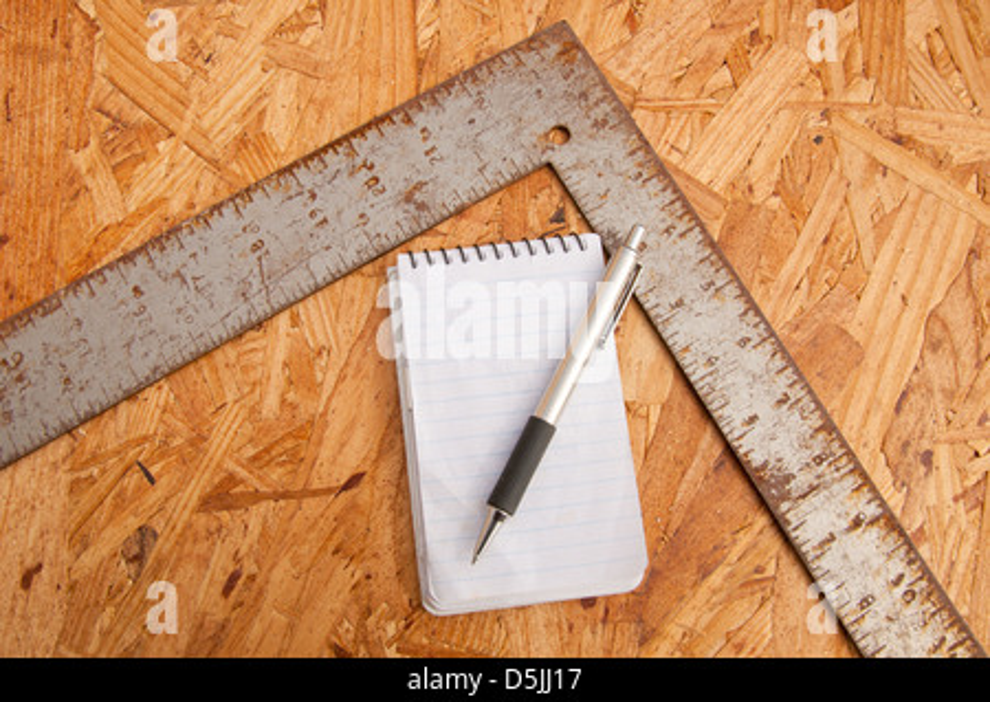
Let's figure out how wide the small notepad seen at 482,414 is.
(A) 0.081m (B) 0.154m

(A)

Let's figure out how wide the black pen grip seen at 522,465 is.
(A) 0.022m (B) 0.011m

(B)

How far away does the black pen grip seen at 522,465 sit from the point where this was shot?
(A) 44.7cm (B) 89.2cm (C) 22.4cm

(A)

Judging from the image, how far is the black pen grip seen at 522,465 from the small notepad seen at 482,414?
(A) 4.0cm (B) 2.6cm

(B)

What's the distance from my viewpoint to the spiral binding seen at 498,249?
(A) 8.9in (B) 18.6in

(B)

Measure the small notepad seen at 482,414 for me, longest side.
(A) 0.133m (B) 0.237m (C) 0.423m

(A)

